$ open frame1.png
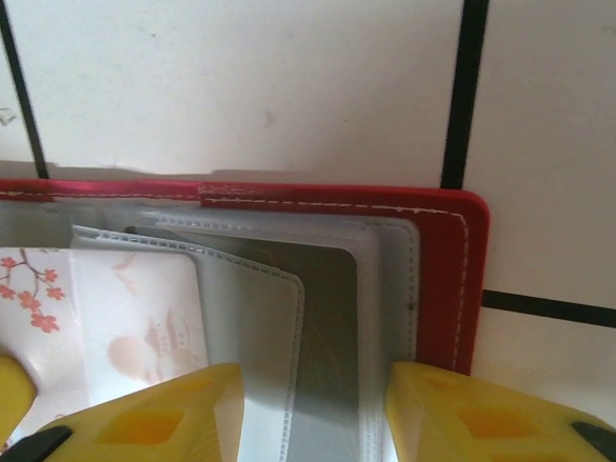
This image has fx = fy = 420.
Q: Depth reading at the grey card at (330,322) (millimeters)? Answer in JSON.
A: {"value_mm": 80}
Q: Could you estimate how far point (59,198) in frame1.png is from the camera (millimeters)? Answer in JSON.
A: {"value_mm": 100}
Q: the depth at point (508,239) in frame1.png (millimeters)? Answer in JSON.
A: {"value_mm": 76}
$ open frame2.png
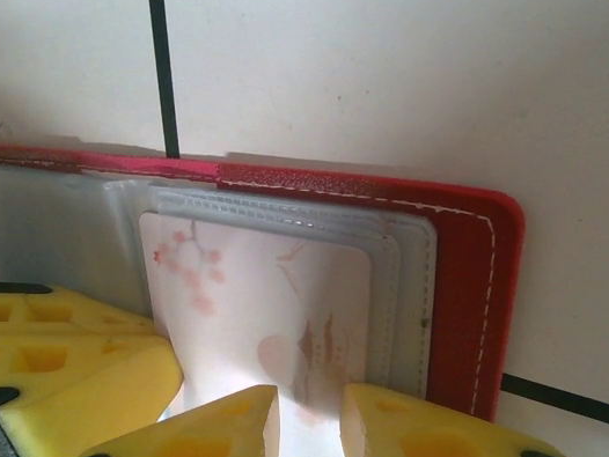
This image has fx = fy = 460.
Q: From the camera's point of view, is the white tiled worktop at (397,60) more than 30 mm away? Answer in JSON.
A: {"value": true}
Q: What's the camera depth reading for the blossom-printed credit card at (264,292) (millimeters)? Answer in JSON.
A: {"value_mm": 94}
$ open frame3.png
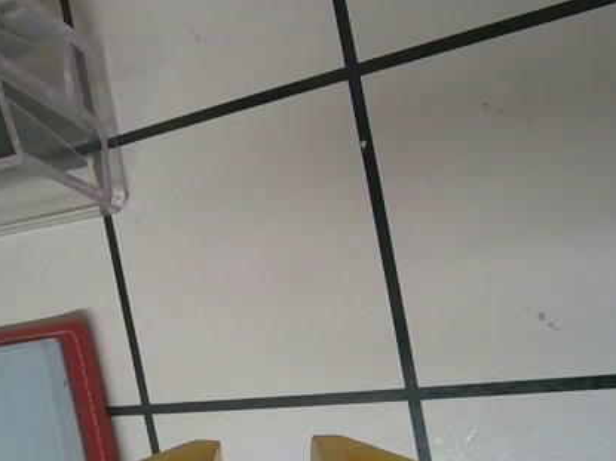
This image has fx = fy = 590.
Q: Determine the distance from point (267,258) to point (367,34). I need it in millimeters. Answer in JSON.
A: {"value_mm": 76}
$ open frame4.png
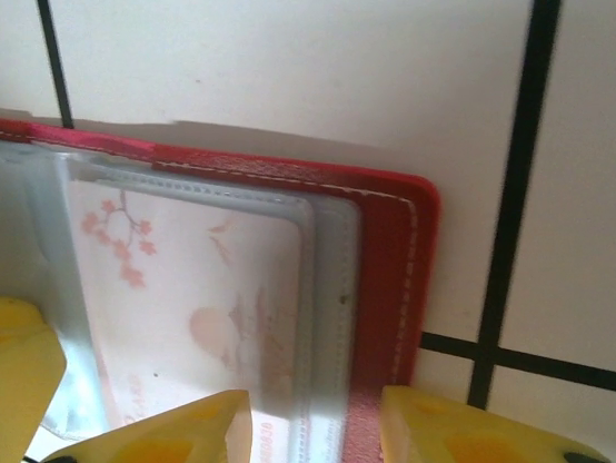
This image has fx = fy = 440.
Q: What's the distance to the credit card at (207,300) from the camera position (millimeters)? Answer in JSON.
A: {"value_mm": 98}
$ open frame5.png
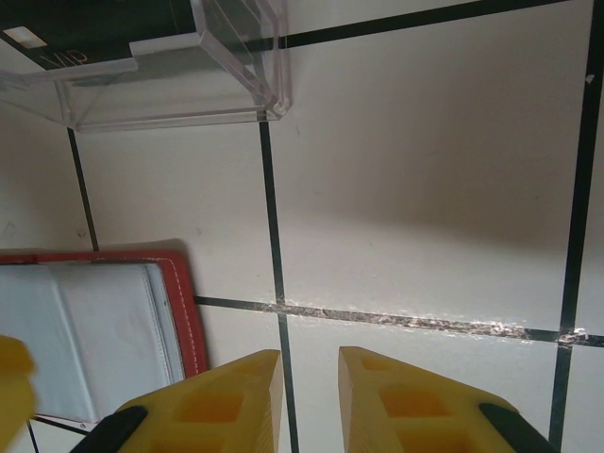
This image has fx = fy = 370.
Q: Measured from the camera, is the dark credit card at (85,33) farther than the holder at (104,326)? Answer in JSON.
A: {"value": false}
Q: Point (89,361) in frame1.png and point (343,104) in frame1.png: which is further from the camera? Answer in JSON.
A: {"value": "point (89,361) in frame1.png"}
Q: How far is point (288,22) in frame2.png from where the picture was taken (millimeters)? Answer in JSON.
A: {"value_mm": 79}
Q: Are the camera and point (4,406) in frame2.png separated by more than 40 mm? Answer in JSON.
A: {"value": true}
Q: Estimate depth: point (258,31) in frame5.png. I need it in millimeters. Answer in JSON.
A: {"value_mm": 127}
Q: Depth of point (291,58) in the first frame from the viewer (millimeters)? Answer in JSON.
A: {"value_mm": 76}
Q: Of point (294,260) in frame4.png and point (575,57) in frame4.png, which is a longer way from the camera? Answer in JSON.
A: {"value": "point (294,260) in frame4.png"}
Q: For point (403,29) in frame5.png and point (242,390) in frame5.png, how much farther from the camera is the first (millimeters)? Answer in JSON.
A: {"value_mm": 44}
